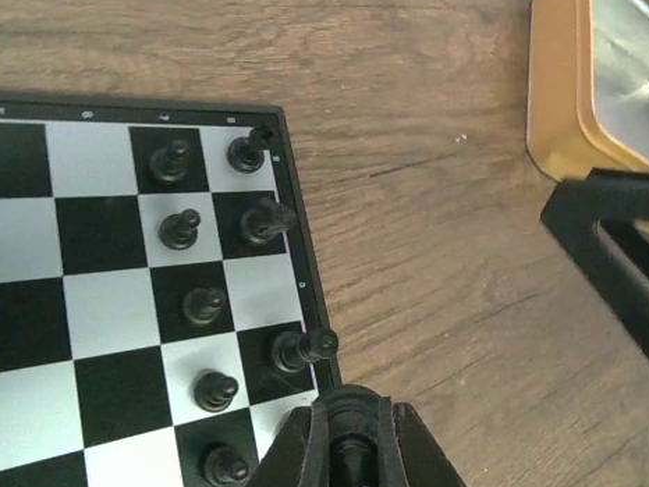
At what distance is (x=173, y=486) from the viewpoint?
207mm

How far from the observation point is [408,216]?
32.3cm

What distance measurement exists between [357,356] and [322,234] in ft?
0.217

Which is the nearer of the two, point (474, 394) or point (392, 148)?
point (474, 394)

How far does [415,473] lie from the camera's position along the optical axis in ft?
0.217

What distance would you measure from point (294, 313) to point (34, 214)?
11.3 centimetres

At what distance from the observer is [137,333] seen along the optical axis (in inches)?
8.53

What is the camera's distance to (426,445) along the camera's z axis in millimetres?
74

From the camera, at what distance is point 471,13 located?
0.411 metres

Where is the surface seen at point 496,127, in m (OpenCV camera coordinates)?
(0.124, -0.084, 0.386)

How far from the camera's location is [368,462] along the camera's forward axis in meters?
0.091

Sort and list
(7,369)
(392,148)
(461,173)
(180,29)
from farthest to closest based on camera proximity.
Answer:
1. (461,173)
2. (392,148)
3. (180,29)
4. (7,369)

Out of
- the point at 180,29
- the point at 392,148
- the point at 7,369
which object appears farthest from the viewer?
the point at 392,148

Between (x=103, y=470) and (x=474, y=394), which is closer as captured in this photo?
(x=103, y=470)

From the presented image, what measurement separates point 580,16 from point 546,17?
41 millimetres

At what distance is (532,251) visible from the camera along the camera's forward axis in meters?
0.368

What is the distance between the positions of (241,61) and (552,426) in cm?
28.4

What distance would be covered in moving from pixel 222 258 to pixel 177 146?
0.051 metres

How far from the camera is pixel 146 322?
22.0 cm

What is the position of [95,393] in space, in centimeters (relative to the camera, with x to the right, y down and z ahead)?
(-8.4, 5.5, 20.4)

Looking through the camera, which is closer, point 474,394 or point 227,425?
point 227,425

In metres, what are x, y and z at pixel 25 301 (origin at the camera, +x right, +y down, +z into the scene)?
(-0.108, 0.021, 0.202)

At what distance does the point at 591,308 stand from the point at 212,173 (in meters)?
0.286
